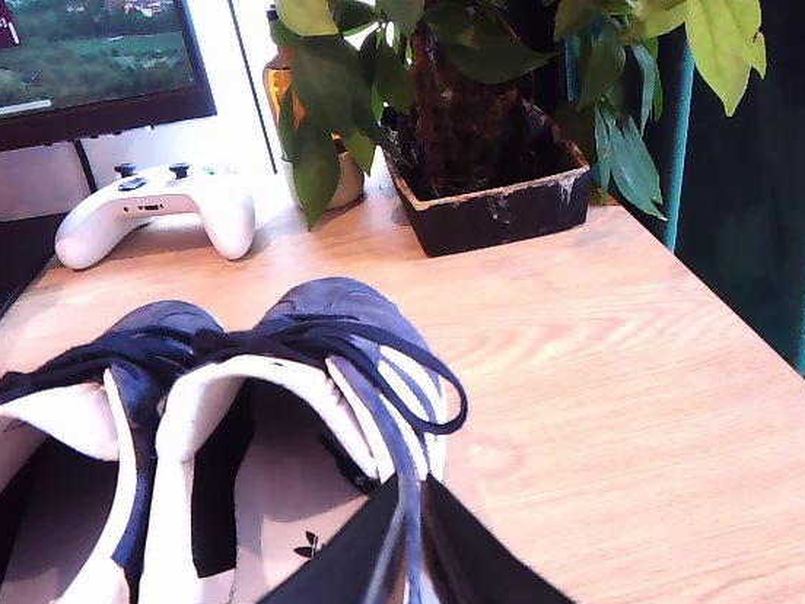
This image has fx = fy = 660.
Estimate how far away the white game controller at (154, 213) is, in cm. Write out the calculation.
True size ≈ 14.9 cm
Edge pixels: (63, 219), (253, 208)
Size in the image = sqrt((253 - 63)^2 + (219 - 208)^2) = 190 px
Depth = focal length * true size / size in the image = 660 * 14.9 / 190 = 51.8 cm
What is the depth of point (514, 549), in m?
0.261
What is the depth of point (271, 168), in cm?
64.0
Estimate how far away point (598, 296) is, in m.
0.388
